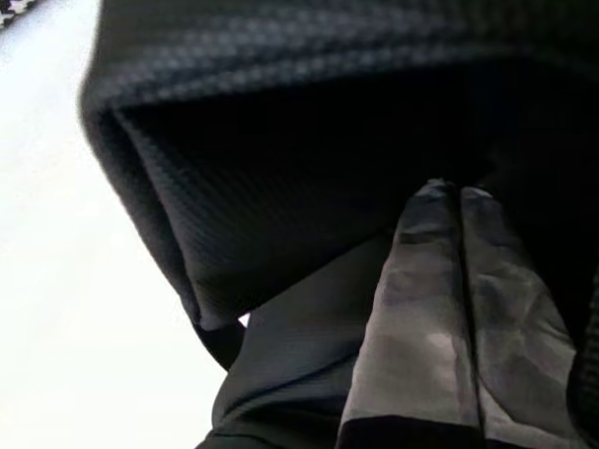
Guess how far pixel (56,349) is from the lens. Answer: Looks like 31.1 centimetres.
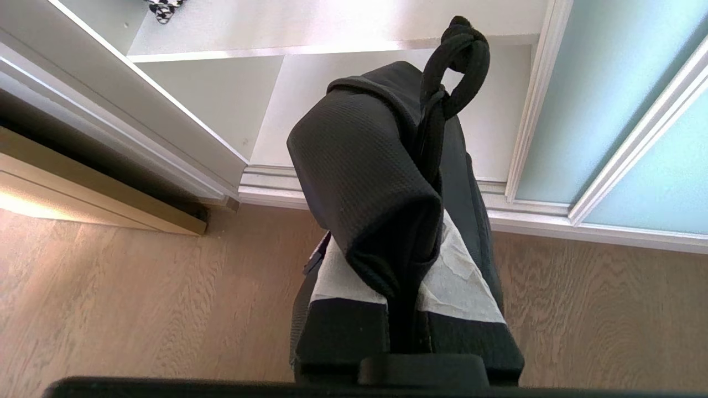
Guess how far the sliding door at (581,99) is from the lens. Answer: Looks like 50.2 centimetres.
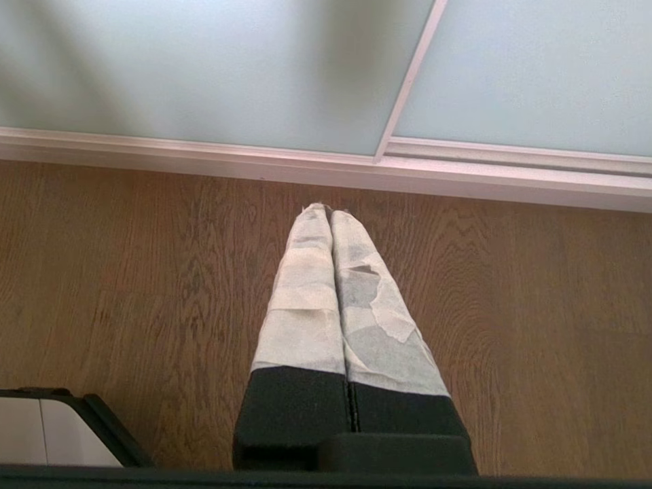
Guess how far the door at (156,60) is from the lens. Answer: Looks like 53.8 centimetres.
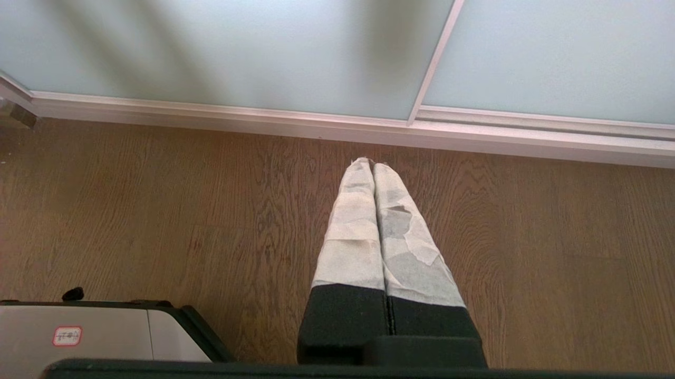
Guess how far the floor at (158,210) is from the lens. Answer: Looks like 75.0 centimetres.
